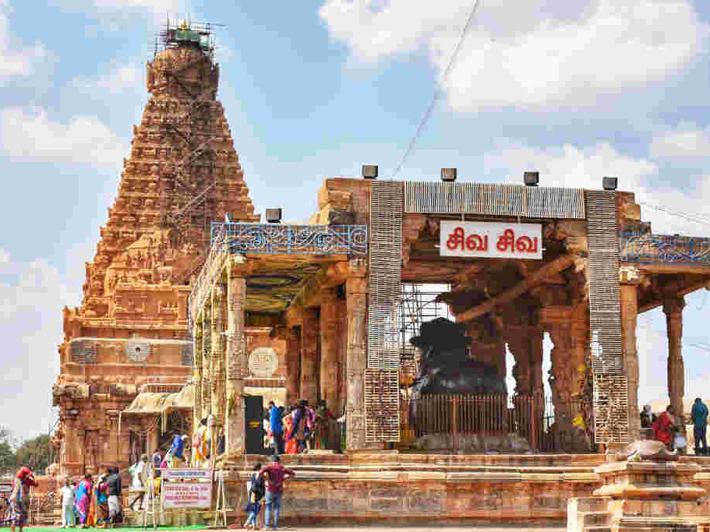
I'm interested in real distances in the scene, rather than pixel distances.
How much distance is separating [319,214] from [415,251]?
4368 mm

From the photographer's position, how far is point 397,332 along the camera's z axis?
29.2m

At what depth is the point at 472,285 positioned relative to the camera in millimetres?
37306

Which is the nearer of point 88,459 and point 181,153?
point 88,459

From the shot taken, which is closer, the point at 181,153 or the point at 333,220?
the point at 333,220

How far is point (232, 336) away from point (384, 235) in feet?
13.2

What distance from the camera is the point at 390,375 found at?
95.3 feet

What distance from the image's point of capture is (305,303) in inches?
1406

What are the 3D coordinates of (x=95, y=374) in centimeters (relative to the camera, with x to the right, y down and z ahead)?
(-1141, 476, 5921)

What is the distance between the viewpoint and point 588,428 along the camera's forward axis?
31.8 metres

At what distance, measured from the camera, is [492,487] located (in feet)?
93.2

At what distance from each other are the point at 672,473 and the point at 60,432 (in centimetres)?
4679

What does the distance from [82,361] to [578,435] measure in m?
32.1

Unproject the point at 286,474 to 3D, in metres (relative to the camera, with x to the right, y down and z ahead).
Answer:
(-1.29, 3.94, 25.38)

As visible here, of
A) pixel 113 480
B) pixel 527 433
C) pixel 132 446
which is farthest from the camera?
pixel 132 446

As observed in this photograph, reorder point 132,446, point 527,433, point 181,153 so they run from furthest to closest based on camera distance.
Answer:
point 181,153 > point 132,446 > point 527,433

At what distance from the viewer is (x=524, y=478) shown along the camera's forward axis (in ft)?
93.6

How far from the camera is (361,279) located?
96.6ft

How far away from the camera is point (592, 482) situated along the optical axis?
94.3ft

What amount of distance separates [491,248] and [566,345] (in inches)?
241

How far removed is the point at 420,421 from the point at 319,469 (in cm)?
445

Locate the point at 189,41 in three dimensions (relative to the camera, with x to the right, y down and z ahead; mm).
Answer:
(-9580, -13016, 78001)

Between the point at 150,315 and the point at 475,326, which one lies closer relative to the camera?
the point at 475,326
